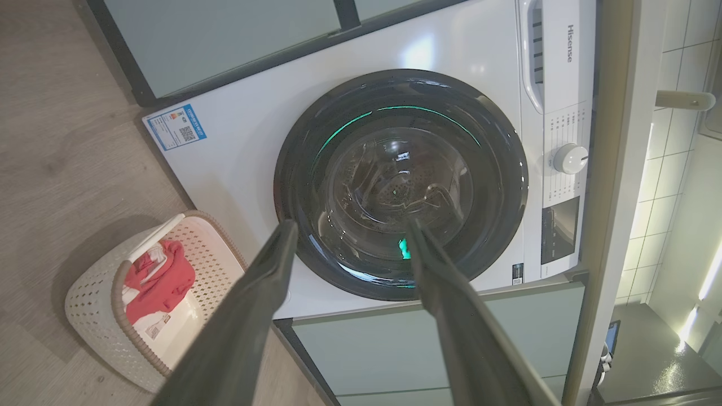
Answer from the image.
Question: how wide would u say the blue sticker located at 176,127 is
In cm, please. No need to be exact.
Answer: 7 cm

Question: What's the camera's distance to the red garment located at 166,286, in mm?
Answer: 410 mm

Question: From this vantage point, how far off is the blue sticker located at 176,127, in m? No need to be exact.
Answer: 0.55 m

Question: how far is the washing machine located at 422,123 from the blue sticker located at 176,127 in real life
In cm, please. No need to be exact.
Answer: 48 cm

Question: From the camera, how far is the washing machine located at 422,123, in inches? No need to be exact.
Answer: 19 in

